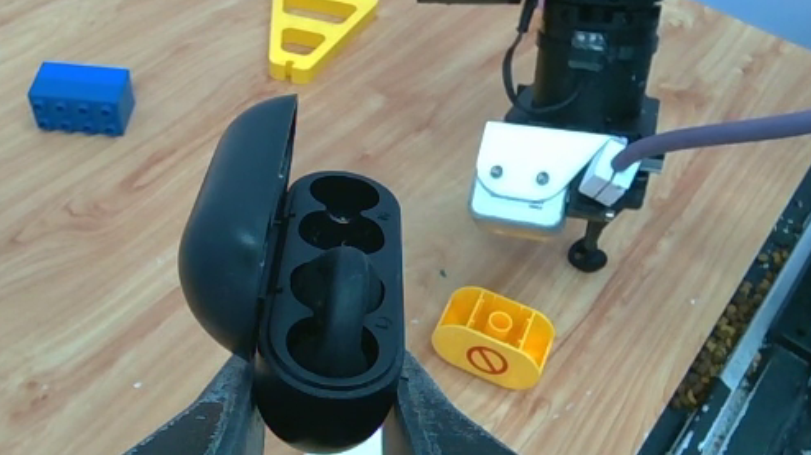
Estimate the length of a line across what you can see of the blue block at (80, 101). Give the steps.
Physical size ≈ 4.6 cm
Endpoints: (77, 131), (84, 67)
Size in pixels = √((84 - 77)² + (131 - 67)²) = 64 px
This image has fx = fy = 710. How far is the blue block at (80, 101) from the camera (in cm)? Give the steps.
Depth = focal length × physical size / size in pixels = 710 × 4.6 / 64 = 51.0 cm
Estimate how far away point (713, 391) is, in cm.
42.5
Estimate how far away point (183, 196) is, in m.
0.489
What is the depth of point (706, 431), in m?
0.407
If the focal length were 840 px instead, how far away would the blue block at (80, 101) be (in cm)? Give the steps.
Depth = focal length × physical size / size in pixels = 840 × 4.6 / 64 = 60.4 cm
